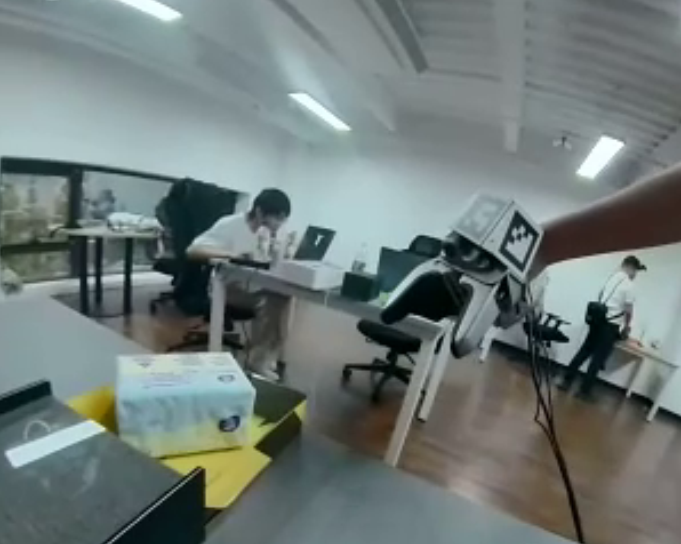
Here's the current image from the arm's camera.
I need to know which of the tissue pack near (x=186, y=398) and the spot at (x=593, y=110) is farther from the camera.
Between the tissue pack near (x=186, y=398) and the spot at (x=593, y=110), the object deeper in the scene is the spot at (x=593, y=110).

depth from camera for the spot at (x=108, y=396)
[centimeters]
The spot at (x=108, y=396) lies at roughly 31.7 cm from the camera.

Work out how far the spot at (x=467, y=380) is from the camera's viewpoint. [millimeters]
Looking through the camera, the spot at (x=467, y=380) is about 2965 mm away.

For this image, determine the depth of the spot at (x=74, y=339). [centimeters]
In this image, the depth of the spot at (x=74, y=339) is roughly 52.5 cm.

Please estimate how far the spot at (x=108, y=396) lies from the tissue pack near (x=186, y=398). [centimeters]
Measured point to point, the spot at (x=108, y=396) and the tissue pack near (x=186, y=398) are 11.7 cm apart.

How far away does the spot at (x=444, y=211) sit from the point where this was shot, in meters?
The range from the camera to the spot at (x=444, y=211) is 4.362 m.

